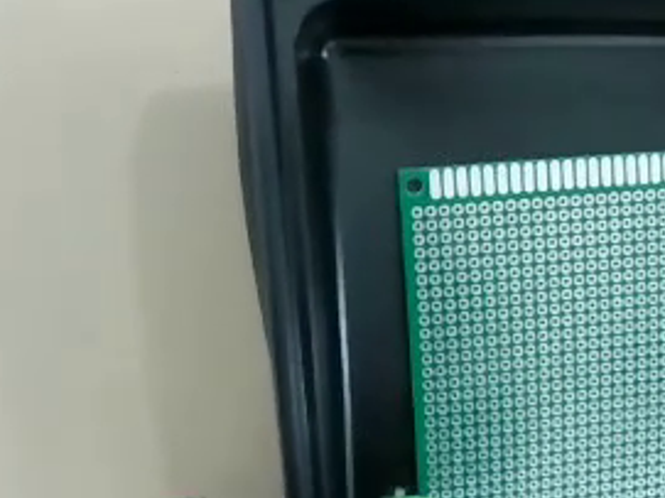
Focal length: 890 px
the spot at [496, 472] z-depth - 17 cm
the spot at [57, 207] ↔ the spot at [472, 30] distance - 8 cm
the spot at [57, 207] camera range - 16 cm
the spot at [305, 57] vs the spot at [6, 207] closest - the spot at [305, 57]
the spot at [518, 143] depth (from camera) - 16 cm
